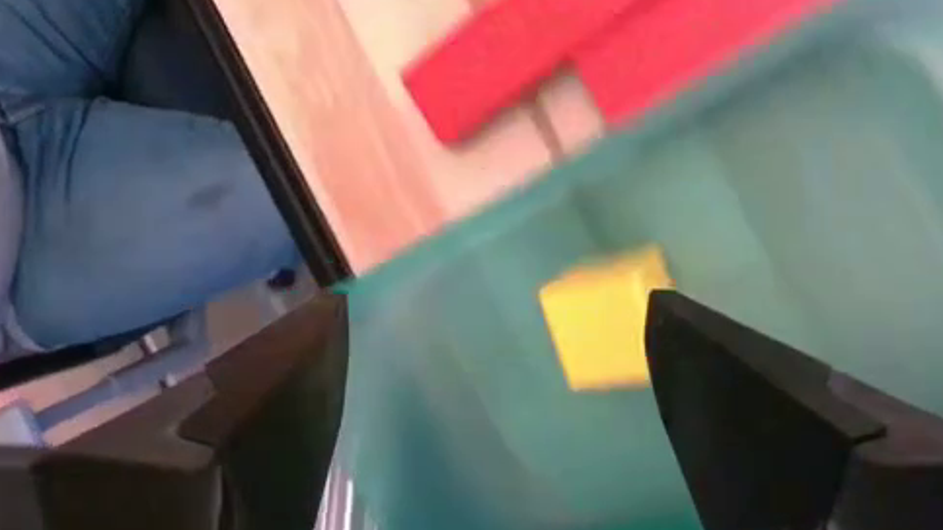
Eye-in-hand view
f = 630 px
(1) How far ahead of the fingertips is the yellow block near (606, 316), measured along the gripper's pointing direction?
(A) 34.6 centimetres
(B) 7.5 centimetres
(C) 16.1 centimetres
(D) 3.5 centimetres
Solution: B
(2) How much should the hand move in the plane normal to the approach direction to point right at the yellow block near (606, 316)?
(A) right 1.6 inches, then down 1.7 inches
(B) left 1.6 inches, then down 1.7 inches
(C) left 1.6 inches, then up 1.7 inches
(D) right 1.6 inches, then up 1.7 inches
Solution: A
